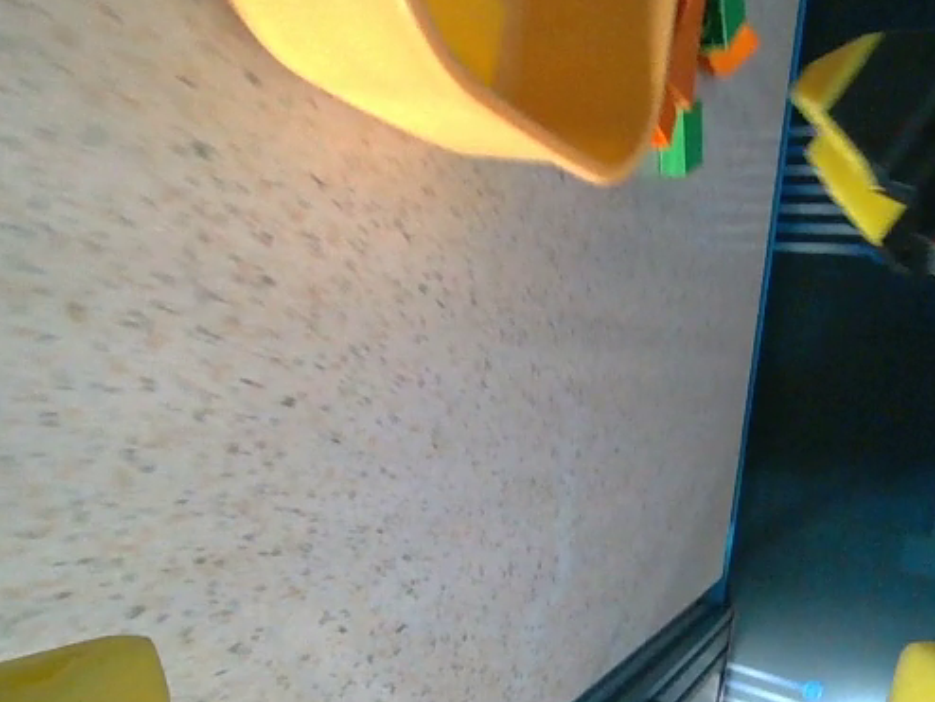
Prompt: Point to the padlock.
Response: This image doesn't seem to have a padlock in it.

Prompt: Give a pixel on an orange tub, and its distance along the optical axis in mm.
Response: (402, 87), 176 mm

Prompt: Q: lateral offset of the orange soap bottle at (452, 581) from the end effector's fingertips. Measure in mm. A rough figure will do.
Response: I don't see the orange soap bottle anywhere in the frame.

